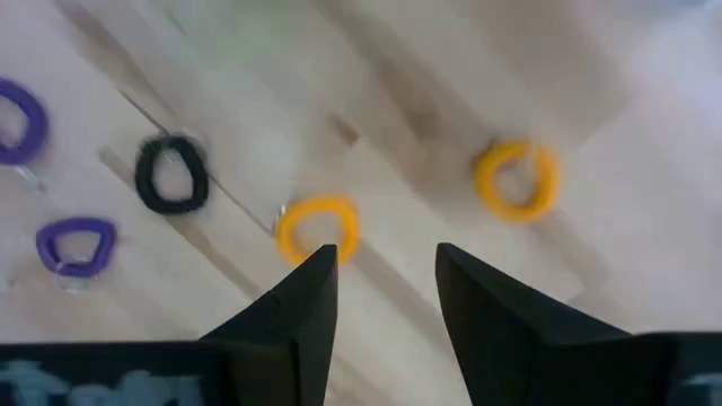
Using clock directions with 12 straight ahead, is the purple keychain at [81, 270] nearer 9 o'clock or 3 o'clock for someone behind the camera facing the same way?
9 o'clock
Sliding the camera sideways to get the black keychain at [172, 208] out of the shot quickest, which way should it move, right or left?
right
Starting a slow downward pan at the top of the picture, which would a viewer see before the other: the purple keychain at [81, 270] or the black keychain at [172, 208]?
the black keychain
